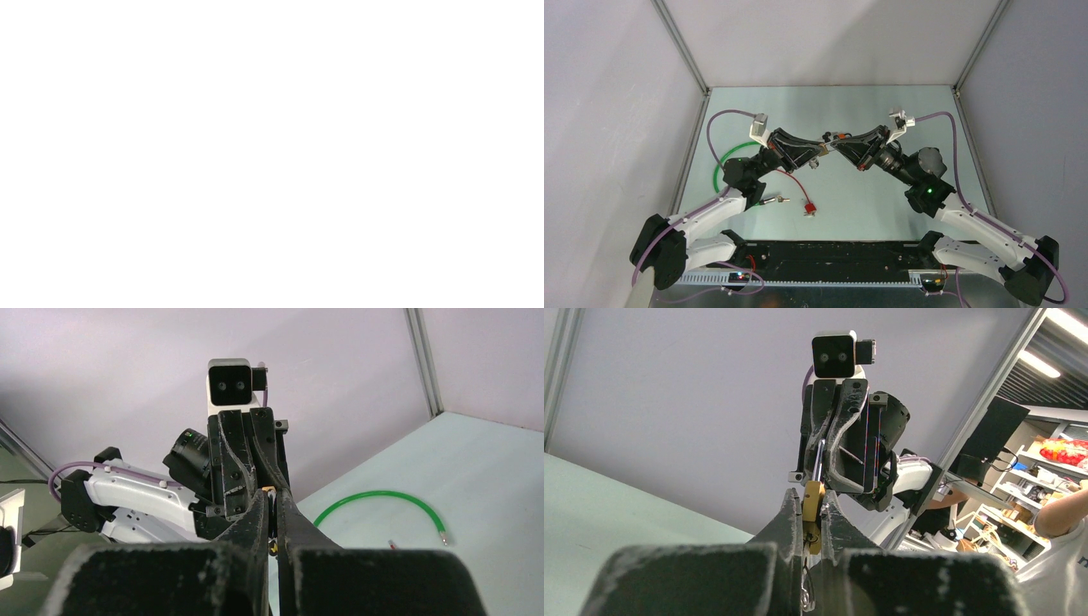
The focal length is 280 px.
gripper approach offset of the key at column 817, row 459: 2.6 centimeters
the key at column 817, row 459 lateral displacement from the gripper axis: Right 0.2 centimeters
